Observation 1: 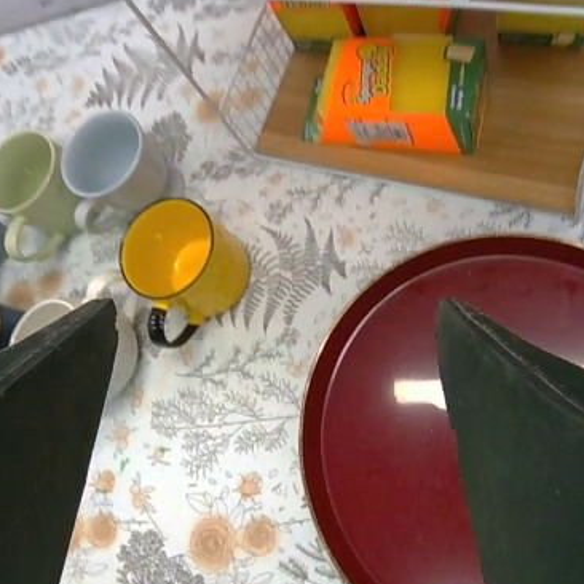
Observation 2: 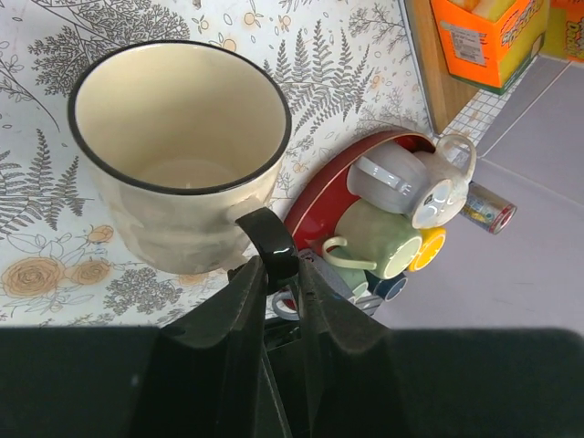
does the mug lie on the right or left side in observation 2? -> left
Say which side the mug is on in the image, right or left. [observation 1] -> left
